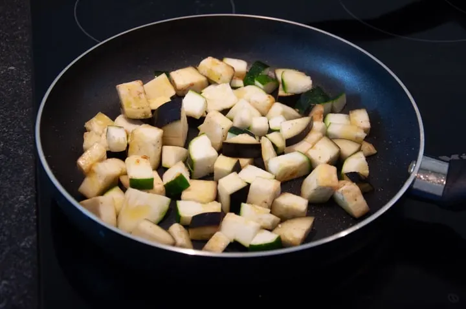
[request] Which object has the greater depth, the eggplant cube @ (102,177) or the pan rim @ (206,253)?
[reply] The eggplant cube, I'd say.
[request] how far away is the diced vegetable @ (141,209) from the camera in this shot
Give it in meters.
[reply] Maybe 0.524 m.
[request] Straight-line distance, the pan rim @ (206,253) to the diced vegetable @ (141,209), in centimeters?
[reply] approx 9.1 cm
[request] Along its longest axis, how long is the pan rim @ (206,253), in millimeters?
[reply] I make the pan rim @ (206,253) about 259 mm.
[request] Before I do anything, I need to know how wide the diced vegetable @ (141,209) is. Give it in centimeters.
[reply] I'd put it at 3.0 cm.
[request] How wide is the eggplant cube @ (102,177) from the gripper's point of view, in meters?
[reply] About 0.021 m, judging by the image.
